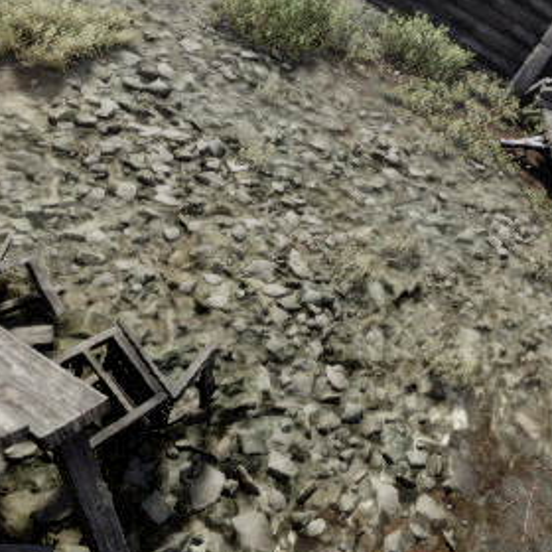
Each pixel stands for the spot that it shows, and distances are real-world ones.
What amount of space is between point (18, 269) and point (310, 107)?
3941 mm

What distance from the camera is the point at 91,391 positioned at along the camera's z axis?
3.70m

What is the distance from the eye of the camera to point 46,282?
4881 millimetres

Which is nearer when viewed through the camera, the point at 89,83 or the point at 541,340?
the point at 541,340

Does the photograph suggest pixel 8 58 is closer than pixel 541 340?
No

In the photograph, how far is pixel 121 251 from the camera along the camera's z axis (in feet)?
17.9

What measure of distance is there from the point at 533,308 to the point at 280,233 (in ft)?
9.07

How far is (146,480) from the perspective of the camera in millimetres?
4298

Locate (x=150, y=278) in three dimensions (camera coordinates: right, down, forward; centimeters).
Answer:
(-94, -1, 529)

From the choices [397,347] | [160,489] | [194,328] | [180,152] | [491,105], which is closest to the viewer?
[160,489]

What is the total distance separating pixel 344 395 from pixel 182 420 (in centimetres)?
124

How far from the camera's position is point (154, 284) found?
5.31 meters

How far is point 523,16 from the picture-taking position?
382 inches

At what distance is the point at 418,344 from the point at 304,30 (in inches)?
193

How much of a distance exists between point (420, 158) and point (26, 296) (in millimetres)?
4703

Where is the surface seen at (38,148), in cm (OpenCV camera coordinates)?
(-202, -115, 594)

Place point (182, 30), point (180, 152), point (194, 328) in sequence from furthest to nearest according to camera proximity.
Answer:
point (182, 30)
point (180, 152)
point (194, 328)

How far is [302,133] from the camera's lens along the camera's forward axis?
7.22 metres

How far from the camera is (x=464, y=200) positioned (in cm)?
728

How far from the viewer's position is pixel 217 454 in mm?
4524

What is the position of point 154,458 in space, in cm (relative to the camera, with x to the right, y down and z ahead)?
(-72, 113, 441)

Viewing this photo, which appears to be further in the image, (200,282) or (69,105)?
(69,105)

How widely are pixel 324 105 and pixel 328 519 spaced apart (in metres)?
5.00
